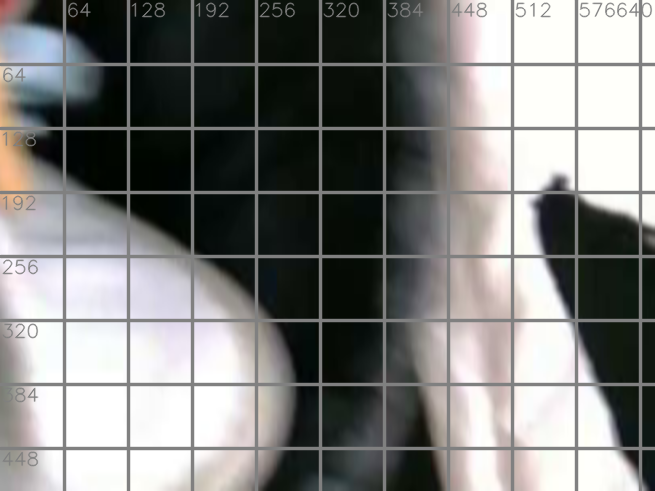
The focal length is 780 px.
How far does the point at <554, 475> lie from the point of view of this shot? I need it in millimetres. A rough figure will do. ~498 mm
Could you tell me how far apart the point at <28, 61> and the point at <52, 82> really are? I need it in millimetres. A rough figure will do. ~12 mm
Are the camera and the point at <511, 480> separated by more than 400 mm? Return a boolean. true
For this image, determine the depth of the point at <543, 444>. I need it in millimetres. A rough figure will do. ~495 mm
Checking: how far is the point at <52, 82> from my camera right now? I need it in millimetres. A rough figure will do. ~307 mm
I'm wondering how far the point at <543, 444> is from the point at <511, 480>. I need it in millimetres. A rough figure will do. ~31 mm
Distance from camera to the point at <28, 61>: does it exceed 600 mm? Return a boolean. false
